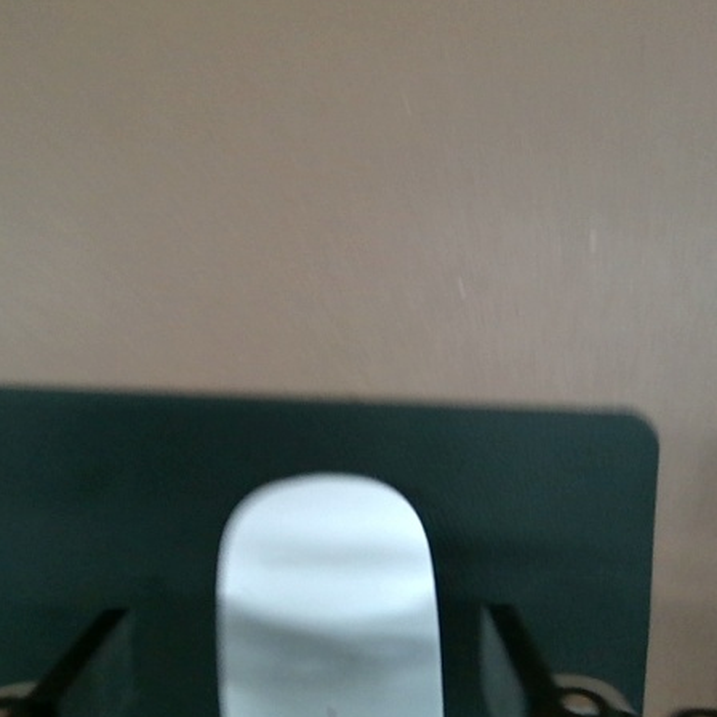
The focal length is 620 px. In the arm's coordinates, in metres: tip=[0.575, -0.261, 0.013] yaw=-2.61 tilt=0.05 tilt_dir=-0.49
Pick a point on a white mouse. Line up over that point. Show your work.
White mouse: pixel (325, 618)
Spot straight below the gripper: (315, 602)
Error right in the picture ≈ 0.002 m
Error up in the picture ≈ -0.005 m
Picture right, in the arm's axes = (cos(yaw), sin(yaw)) = (cos(-2.61), sin(-2.61)) = (-0.862, -0.507)
Picture up, in the arm's axes = (-sin(yaw), cos(yaw)) = (0.507, -0.862)
Move = error right · picture right + error up · picture up = 0.002 · (-0.862, -0.507) + (-0.005) · (0.507, -0.862) = (-0.004, 0.003) m
New position = tip + move = (0.575, -0.261) + (-0.004, 0.003) = (0.571, -0.258) m
Length of the move = √((-0.004)² + 0.003²) = 0.005 m
Lined up before the move (within 0.02 m)? 0.005 < 0.02, so yes
